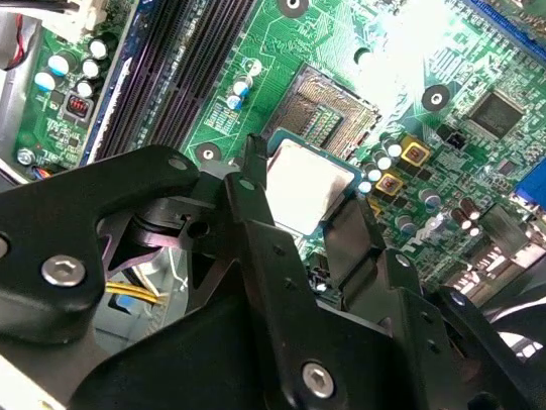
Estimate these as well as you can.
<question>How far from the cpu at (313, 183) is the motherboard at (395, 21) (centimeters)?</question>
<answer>~7 cm</answer>
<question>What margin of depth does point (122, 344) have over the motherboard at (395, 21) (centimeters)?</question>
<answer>~11 cm</answer>
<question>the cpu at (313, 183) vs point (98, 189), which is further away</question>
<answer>the cpu at (313, 183)</answer>
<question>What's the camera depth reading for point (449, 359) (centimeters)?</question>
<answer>~9 cm</answer>
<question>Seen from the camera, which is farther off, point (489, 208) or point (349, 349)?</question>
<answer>point (489, 208)</answer>
